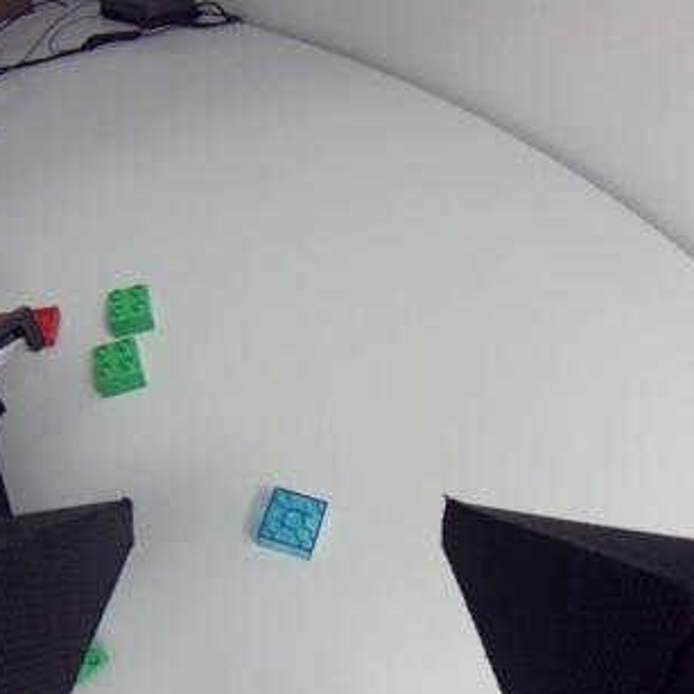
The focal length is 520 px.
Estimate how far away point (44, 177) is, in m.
0.49
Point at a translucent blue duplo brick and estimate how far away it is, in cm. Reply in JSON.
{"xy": [292, 521], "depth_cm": 27.3}
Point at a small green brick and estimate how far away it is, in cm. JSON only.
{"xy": [129, 313], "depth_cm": 35.3}
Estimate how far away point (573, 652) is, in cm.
6.1
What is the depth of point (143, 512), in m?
0.29
